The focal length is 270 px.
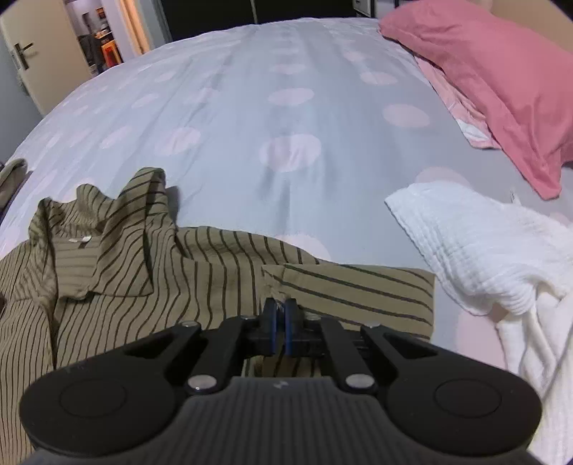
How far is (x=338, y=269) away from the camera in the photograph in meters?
0.185

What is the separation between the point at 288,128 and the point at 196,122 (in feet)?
0.511

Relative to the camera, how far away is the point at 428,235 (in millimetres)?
199

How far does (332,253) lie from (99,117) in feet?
2.204

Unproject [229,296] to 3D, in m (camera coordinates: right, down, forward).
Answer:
(-0.042, 0.040, 0.193)

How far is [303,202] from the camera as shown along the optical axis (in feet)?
0.829

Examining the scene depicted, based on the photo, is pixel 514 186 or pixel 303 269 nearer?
pixel 303 269

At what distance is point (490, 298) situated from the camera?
0.497ft

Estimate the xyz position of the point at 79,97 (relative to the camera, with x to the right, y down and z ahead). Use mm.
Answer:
(-881, -615, 757)

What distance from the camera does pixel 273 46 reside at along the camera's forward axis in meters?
0.604

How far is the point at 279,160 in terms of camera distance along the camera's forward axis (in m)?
0.293

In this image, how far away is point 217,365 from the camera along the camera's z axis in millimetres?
64

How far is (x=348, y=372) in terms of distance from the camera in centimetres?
6.1

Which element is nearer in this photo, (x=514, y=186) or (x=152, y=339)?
(x=152, y=339)

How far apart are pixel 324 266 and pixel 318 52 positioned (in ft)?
1.959

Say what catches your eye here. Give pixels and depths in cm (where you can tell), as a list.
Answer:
- shirt [143,286]: 20.6 cm
- white garment [483,250]: 16.1 cm
- pink pillow [501,82]
- bedcover [286,107]: 36.7 cm

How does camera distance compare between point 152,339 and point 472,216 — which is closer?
point 152,339

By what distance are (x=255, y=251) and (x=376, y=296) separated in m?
0.097
